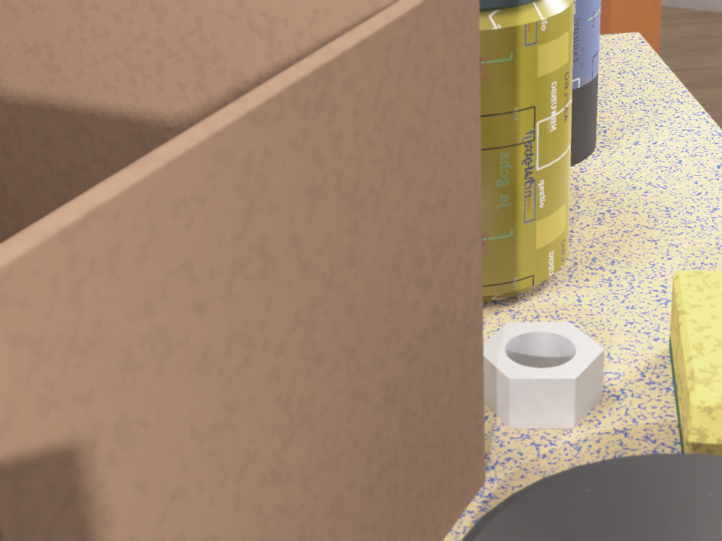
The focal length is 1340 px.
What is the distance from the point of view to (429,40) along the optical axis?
1.112ft

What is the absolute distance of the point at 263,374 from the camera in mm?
294

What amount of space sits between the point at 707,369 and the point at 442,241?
0.375 feet

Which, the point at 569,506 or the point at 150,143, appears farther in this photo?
the point at 150,143

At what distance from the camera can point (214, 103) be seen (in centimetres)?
41.4

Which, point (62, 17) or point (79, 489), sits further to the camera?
point (62, 17)

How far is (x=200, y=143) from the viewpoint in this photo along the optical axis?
25.6 centimetres

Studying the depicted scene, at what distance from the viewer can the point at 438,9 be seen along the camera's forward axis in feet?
1.116

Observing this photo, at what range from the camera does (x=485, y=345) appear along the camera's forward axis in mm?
474

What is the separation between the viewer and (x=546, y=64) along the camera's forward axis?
50.2 centimetres

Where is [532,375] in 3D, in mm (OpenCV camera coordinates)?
(58, 36, 454)

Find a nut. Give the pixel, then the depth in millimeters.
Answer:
(542,387), 454 millimeters

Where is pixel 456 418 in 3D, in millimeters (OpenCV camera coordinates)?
(29, 45, 403)

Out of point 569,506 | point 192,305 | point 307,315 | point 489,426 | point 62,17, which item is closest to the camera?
point 192,305

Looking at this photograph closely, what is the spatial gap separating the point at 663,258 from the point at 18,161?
271 mm

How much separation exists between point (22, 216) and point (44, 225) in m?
0.261

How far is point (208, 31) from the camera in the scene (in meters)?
0.403
